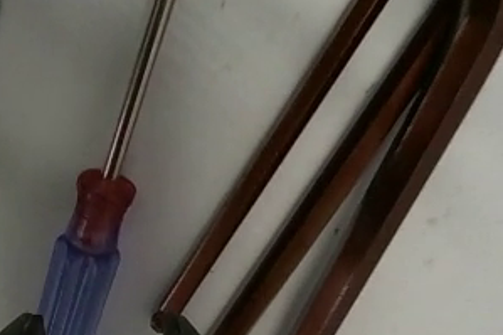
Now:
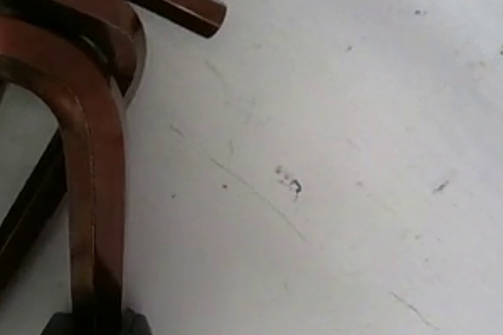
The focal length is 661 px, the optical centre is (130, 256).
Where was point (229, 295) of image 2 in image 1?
out of view
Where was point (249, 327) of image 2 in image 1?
out of view
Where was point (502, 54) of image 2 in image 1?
out of view
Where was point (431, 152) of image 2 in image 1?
out of view
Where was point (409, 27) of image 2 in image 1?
out of view
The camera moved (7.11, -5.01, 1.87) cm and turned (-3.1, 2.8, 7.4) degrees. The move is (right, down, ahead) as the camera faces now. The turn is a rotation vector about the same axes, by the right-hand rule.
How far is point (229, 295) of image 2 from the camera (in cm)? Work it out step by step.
Same point in image 1: out of view, so can't triangulate
Depth ≈ 14.6 cm
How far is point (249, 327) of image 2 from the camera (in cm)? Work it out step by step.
Same point in image 1: out of view, so can't triangulate
Depth ≈ 15.2 cm
